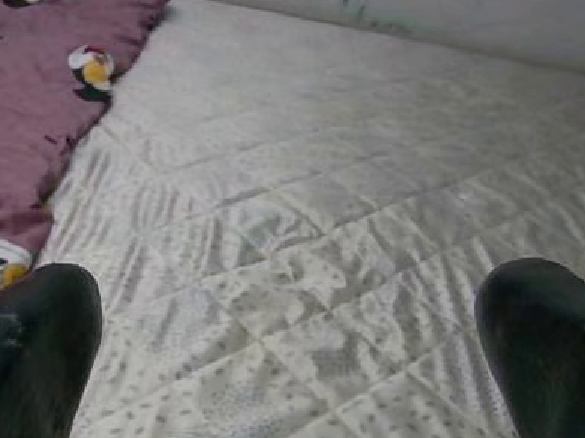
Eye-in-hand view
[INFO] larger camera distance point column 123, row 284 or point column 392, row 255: point column 392, row 255
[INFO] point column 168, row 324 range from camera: 539 mm
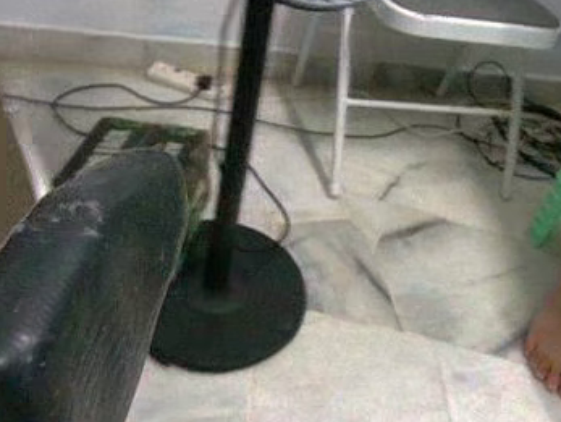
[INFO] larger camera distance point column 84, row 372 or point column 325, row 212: point column 325, row 212
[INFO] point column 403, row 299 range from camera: 1105 mm
